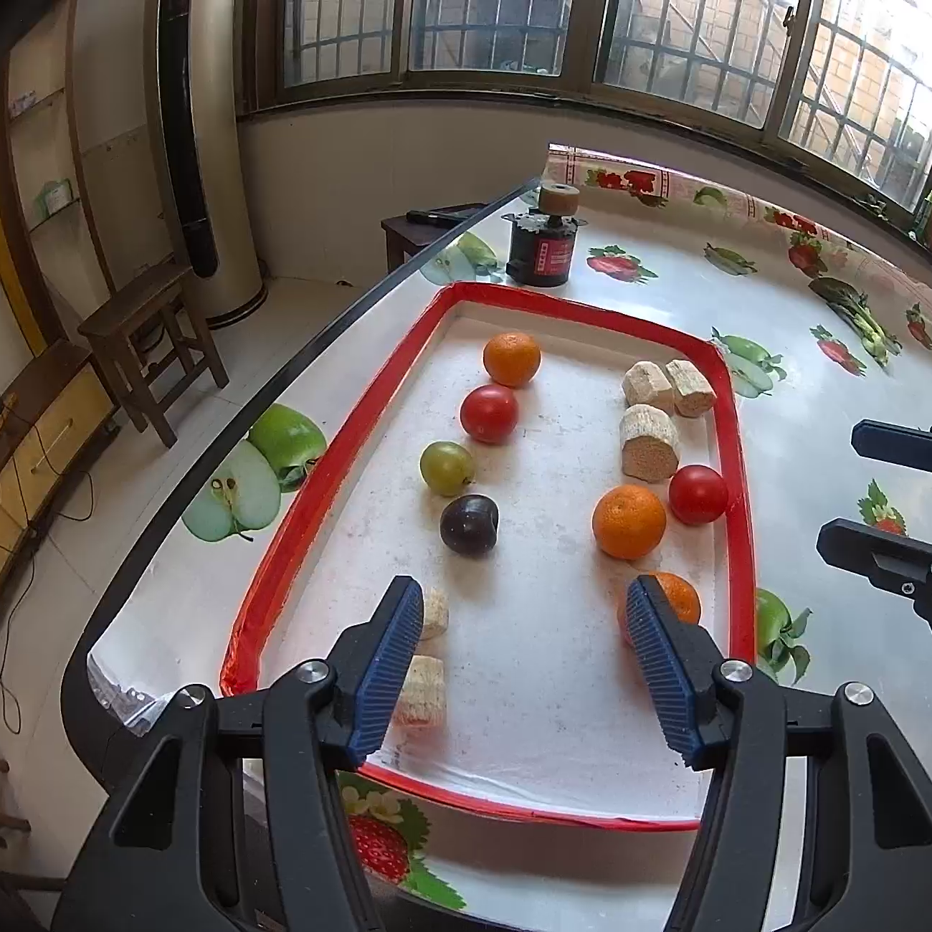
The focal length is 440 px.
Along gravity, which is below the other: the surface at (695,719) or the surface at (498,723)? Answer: surface at (498,723)
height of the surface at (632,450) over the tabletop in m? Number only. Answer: 0.019
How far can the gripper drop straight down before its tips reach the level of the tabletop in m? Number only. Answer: 0.062
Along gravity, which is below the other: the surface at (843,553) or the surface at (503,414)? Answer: surface at (503,414)
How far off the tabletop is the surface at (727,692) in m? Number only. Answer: 0.109
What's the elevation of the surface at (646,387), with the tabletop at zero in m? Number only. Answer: 0.025
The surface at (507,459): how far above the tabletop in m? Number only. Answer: 0.000
